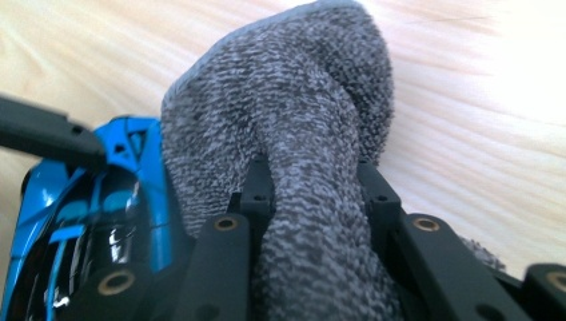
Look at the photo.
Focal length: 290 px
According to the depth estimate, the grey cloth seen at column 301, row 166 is 7 centimetres from the camera.
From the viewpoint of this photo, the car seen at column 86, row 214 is 11 centimetres away.
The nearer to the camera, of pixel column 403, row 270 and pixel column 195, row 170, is pixel column 403, row 270.
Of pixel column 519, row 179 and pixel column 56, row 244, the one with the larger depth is pixel column 519, row 179.
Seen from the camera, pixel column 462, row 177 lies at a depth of 12 centimetres.
